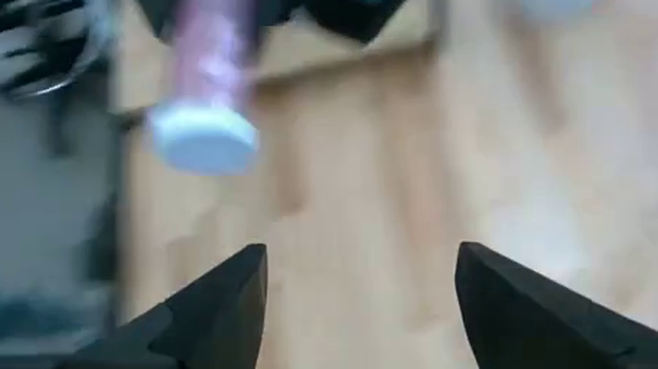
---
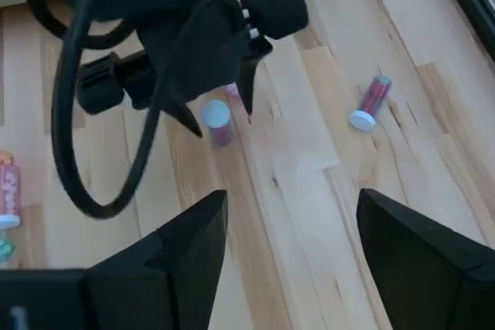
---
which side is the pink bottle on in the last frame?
Left

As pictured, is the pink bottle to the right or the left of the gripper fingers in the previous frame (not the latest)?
Left

